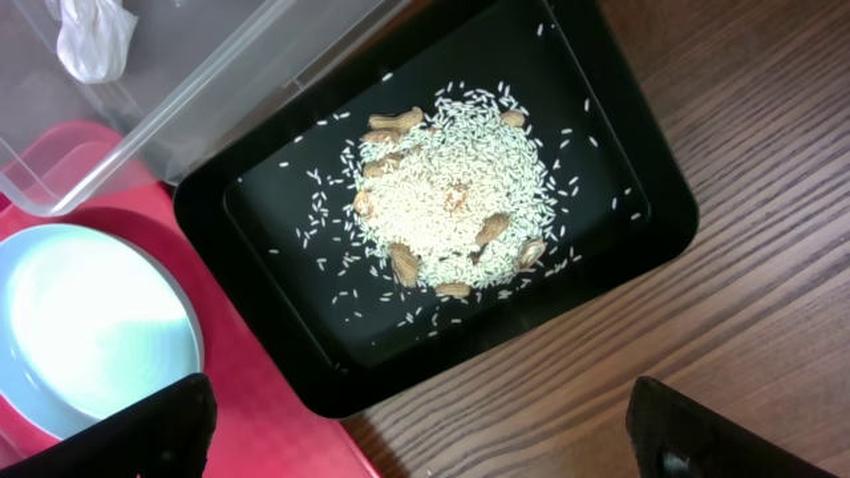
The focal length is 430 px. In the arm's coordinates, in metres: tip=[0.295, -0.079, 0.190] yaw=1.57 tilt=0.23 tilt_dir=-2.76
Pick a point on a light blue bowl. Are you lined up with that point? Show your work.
Light blue bowl: pixel (101, 343)
Going straight down, the gripper lands at: (448, 230)
Gap right in the picture: about -0.272 m
Gap up in the picture: about -0.099 m
Picture right, in the arm's axes = (cos(yaw), sin(yaw)) = (cos(1.57), sin(1.57)) = (0.001, 1.000)
Picture up, in the arm's axes = (-sin(yaw), cos(yaw)) = (-1.000, 0.001)
Move = gap right * picture right + gap up * picture up = -0.272 * (0.001, 1.000) + (-0.099) * (-1.000, 0.001) = (0.099, -0.272) m
New position = tip + move = (0.295, -0.079) + (0.099, -0.272) = (0.394, -0.351) m
Length of the move = sqrt(0.099^2 + (-0.272)^2) = 0.289 m
Lined up (within 0.02 m)? 0.289 >= 0.02, so no
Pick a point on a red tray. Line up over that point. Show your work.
Red tray: pixel (275, 440)
Going straight down, the gripper lands at: (448, 230)
Gap right in the picture: about -0.135 m
Gap up in the picture: about -0.177 m
Picture right, in the arm's axes = (cos(yaw), sin(yaw)) = (cos(1.57), sin(1.57)) = (0.001, 1.000)
Picture up, in the arm's axes = (-sin(yaw), cos(yaw)) = (-1.000, 0.001)
Move = gap right * picture right + gap up * picture up = -0.135 * (0.001, 1.000) + (-0.177) * (-1.000, 0.001) = (0.177, -0.135) m
New position = tip + move = (0.295, -0.079) + (0.177, -0.135) = (0.472, -0.214) m
Length of the move = sqrt(0.177^2 + (-0.135)^2) = 0.223 m
Already lined up (within 0.02 m)? 0.223 >= 0.02, so no
